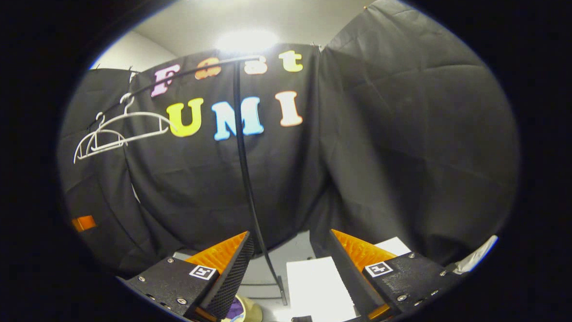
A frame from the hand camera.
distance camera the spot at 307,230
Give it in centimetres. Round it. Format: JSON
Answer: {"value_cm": 127}
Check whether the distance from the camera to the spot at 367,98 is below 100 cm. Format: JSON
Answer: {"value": true}
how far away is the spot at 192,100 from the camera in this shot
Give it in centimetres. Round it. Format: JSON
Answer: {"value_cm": 97}
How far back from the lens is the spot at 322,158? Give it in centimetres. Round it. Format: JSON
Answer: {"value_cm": 107}
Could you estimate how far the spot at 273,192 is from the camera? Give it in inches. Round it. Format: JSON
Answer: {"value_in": 43}
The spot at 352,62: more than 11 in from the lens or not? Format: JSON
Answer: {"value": true}
